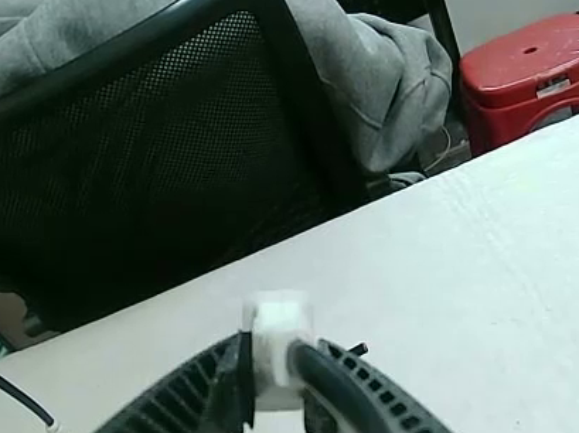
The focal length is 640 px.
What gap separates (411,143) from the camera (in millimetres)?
646

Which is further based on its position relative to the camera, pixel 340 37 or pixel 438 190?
pixel 340 37

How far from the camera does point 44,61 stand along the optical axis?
490mm

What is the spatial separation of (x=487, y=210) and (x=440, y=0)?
0.965 m

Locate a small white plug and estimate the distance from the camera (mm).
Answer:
(275, 347), 130 mm

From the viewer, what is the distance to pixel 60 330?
70.4 centimetres

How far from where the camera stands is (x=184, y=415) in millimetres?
105

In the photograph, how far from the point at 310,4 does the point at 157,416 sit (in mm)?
498

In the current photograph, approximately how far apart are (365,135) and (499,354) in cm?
33.3

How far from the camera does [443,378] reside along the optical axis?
326mm

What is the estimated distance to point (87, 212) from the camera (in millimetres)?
578

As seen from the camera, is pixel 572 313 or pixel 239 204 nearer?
pixel 572 313

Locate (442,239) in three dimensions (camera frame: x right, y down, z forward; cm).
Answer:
(9.9, 1.5, 41.4)

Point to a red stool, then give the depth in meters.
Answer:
(541,64), 0.908 meters

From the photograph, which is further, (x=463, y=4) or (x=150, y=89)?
(x=463, y=4)

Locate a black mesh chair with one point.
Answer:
(125,162)

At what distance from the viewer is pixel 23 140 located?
51.6 centimetres

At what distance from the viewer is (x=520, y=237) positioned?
386 mm

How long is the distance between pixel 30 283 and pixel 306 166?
0.300m

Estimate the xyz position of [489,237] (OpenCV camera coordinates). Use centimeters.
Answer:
(12.3, 1.3, 39.8)
